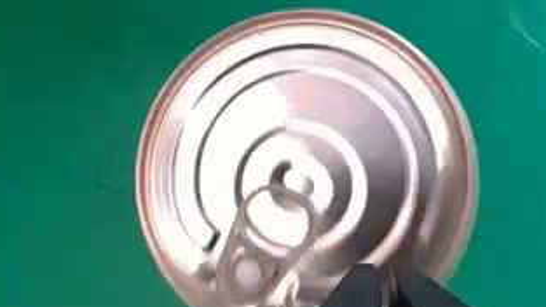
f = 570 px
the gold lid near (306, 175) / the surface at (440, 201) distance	0.038 metres
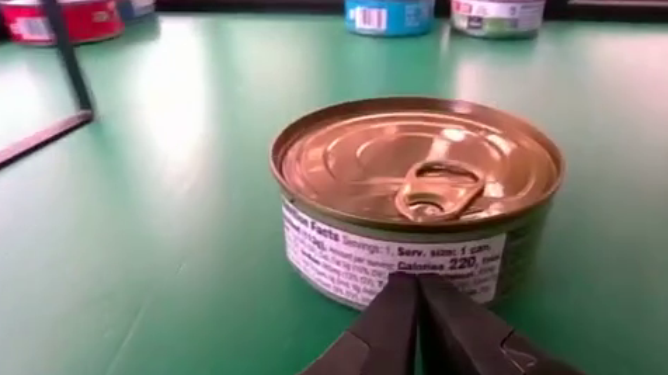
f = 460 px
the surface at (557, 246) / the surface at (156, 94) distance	0.245 metres
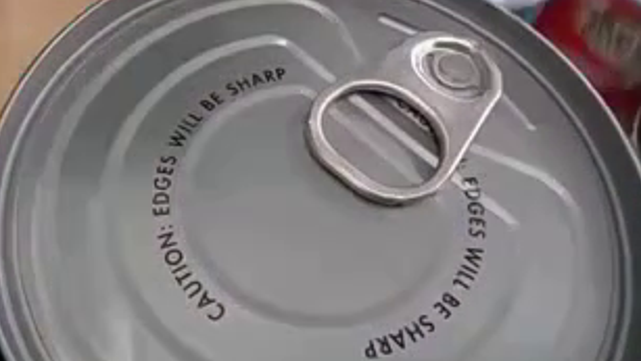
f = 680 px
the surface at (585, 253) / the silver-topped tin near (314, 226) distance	0.035 metres
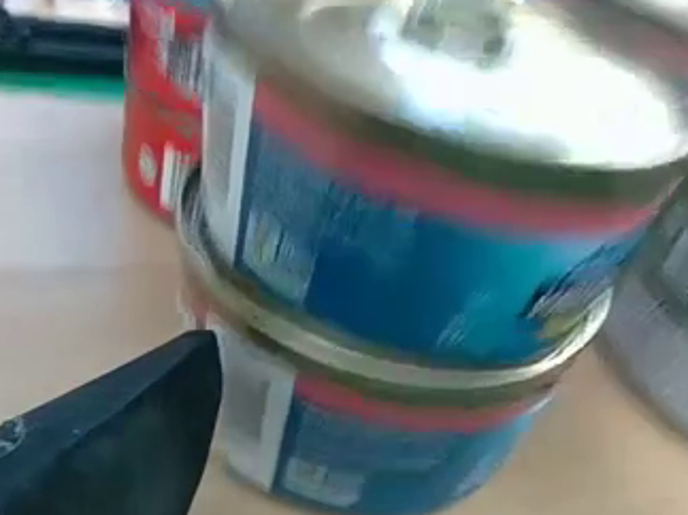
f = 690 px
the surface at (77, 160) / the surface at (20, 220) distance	0.034 metres
